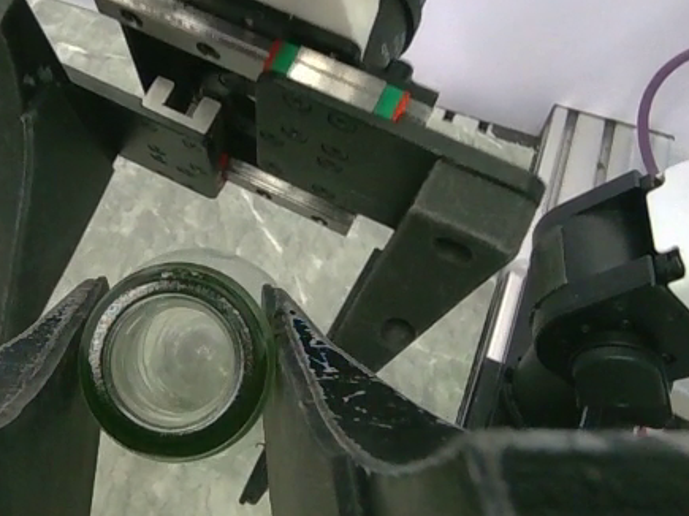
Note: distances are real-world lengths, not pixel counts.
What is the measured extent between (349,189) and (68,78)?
81mm

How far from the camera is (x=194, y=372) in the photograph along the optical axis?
0.369 ft

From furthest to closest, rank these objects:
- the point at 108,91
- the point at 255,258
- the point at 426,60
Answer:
1. the point at 426,60
2. the point at 255,258
3. the point at 108,91

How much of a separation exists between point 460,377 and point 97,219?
260 mm

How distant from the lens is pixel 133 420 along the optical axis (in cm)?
10.7

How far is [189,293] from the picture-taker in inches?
4.42

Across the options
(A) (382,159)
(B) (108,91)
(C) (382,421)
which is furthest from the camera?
(B) (108,91)

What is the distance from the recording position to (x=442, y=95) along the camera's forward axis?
2.106ft

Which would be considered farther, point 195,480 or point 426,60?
point 426,60

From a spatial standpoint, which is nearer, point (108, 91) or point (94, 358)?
point (94, 358)

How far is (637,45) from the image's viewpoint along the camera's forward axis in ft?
1.839

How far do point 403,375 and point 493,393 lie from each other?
52mm

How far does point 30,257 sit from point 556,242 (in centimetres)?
23.7

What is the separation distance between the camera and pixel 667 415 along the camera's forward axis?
0.328 m

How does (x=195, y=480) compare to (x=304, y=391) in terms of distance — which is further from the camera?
(x=195, y=480)

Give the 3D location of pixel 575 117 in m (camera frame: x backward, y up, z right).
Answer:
(-0.609, 0.118, 0.189)

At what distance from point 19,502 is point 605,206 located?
300mm

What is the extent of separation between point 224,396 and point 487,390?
0.334 m

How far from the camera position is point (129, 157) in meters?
0.222

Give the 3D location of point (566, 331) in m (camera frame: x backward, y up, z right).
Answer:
(-0.314, -0.031, 0.092)

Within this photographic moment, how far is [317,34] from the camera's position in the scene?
0.135m

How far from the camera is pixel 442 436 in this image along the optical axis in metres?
0.076

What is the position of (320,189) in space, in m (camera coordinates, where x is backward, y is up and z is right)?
(-0.176, 0.018, -0.007)
